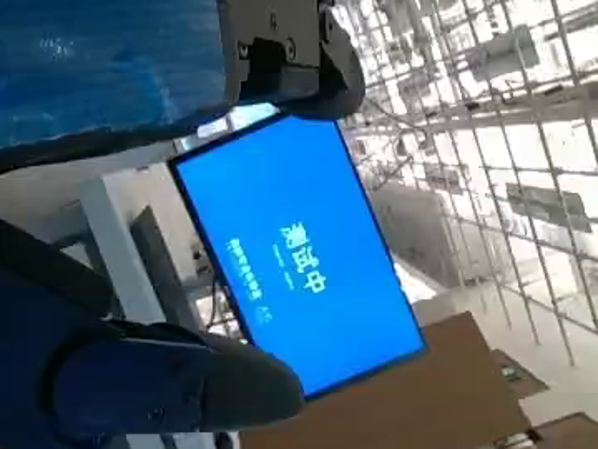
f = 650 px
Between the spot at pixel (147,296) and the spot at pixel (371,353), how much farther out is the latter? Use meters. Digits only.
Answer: 0.27
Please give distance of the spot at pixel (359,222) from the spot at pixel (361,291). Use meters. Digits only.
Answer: 0.14
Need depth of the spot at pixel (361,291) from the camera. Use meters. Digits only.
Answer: 1.30
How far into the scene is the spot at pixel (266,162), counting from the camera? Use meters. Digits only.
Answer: 1.25
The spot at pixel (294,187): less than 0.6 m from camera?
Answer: no
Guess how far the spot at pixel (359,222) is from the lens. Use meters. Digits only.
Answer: 1.30
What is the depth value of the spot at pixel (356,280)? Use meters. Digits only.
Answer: 1.30
